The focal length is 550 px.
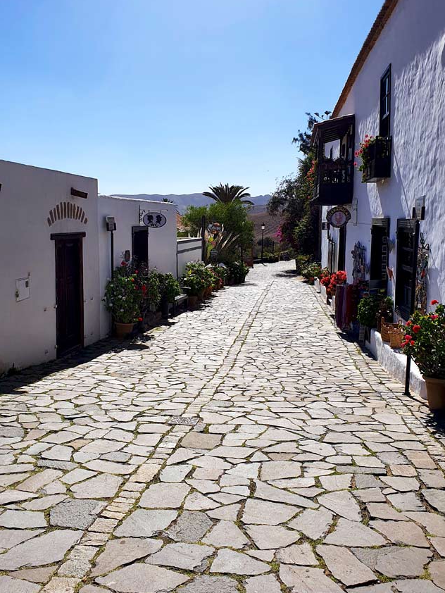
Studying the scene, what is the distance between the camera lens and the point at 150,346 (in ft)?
35.7

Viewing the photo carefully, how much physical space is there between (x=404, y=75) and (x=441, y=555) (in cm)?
776

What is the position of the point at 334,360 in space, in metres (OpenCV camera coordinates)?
(1.90, 1.10, 9.43)

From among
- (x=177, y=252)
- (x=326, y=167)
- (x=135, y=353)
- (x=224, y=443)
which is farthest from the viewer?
(x=177, y=252)

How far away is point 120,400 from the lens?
6.83 metres

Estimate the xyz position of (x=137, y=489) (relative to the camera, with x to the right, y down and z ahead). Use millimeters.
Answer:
(-656, 1489, 4302)

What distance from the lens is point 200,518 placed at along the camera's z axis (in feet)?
12.6

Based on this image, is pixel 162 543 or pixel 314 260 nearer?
pixel 162 543

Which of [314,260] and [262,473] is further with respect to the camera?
[314,260]

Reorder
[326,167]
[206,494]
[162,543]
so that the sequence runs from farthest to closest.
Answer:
[326,167] → [206,494] → [162,543]

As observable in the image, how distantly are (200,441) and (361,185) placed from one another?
8.96 m

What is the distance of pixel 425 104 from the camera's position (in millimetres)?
7757

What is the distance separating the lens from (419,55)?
26.5 feet

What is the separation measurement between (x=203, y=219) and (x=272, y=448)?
65.4ft

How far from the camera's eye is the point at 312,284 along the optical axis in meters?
24.8

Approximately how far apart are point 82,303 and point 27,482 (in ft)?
21.2

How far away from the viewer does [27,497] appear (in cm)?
413

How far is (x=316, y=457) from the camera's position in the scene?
16.1ft

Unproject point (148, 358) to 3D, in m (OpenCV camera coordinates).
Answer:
(-1.29, 1.08, 9.61)

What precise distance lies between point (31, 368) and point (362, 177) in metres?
7.18

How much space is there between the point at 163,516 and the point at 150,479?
0.65 meters

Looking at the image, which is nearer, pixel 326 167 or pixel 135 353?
pixel 135 353

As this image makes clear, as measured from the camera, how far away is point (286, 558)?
3.34 metres
